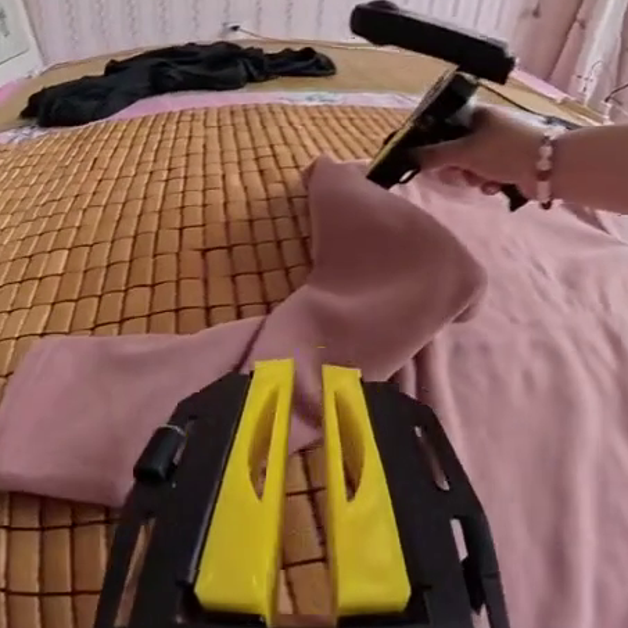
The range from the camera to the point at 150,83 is 699 millimetres.
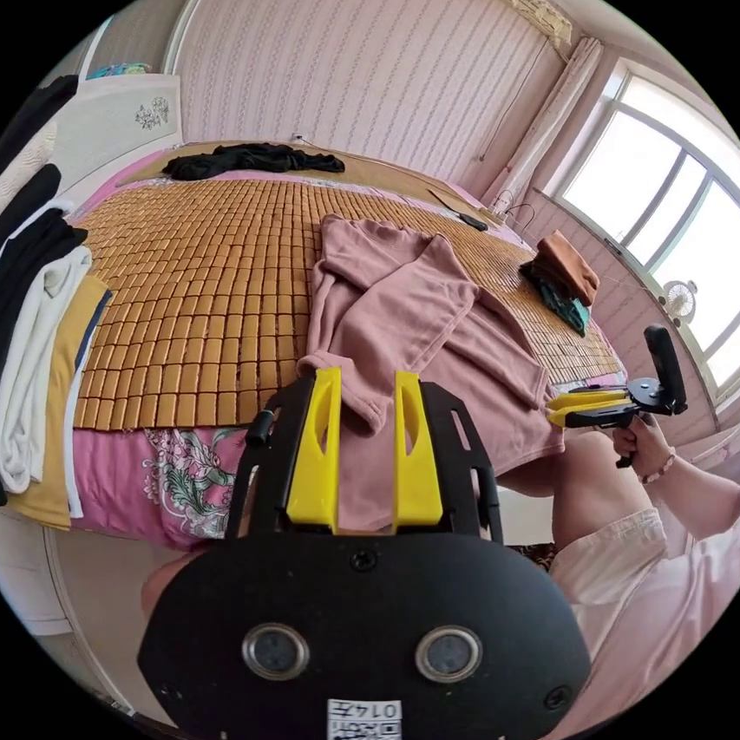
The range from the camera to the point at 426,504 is 64 millimetres.
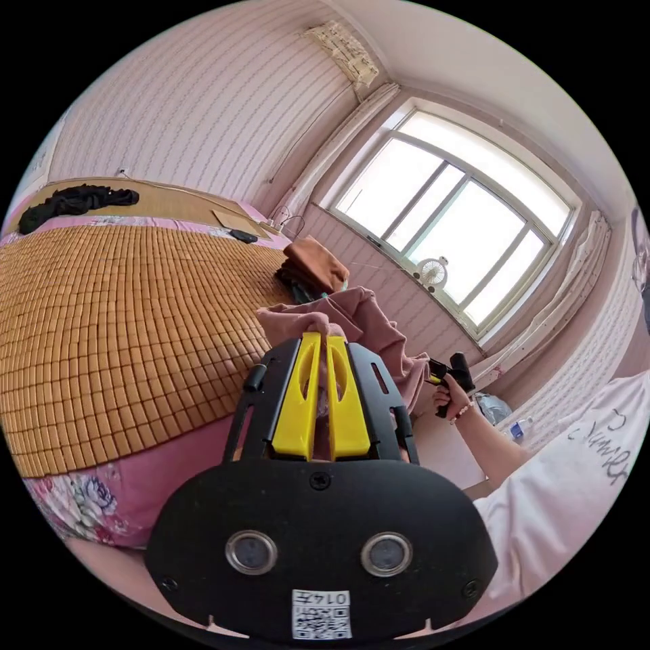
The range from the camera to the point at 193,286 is 449 millimetres.
